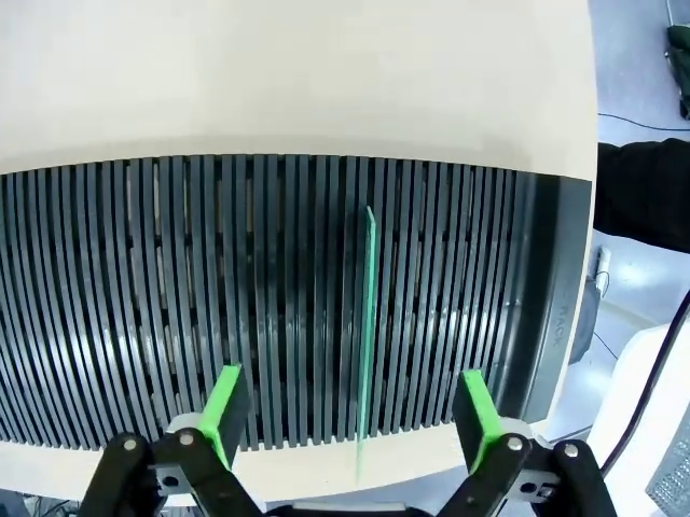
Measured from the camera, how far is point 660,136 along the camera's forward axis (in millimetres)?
1412

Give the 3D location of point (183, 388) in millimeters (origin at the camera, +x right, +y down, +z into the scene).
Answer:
(-93, 69, 202)

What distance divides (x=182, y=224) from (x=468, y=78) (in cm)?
19.6

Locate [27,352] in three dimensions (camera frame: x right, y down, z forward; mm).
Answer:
(-191, 51, 172)

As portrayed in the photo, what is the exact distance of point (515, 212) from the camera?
0.228 metres

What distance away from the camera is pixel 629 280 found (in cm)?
157.6

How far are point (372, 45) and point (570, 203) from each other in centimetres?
15.6

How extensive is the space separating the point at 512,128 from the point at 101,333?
29.1cm

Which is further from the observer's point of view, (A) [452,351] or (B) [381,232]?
(A) [452,351]

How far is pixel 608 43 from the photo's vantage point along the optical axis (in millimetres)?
1211

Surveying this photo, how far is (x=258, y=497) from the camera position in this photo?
0.261 m

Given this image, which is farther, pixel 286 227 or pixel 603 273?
pixel 603 273

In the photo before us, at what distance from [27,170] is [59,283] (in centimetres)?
6.6

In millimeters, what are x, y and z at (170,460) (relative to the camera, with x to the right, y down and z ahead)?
(-45, 50, 85)

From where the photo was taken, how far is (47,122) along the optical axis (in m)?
0.165

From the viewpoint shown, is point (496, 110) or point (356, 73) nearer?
point (356, 73)

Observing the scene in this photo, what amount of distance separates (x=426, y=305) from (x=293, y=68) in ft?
0.523

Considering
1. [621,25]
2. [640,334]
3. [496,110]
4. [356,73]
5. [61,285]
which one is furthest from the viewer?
[621,25]

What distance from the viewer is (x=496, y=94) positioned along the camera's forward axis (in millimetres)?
230

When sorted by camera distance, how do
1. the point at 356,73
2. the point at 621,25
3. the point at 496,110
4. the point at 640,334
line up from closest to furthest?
the point at 356,73 → the point at 496,110 → the point at 640,334 → the point at 621,25

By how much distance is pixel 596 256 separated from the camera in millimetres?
1468

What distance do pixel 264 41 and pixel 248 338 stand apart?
0.168m

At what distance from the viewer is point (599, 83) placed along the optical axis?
124.7 centimetres
